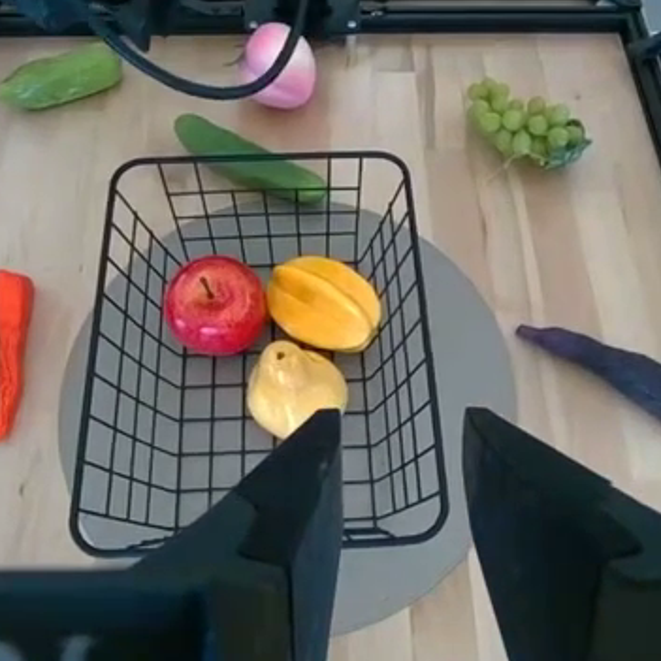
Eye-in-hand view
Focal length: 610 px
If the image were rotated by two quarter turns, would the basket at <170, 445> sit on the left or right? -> Right.
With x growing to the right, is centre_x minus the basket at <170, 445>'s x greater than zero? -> Yes.
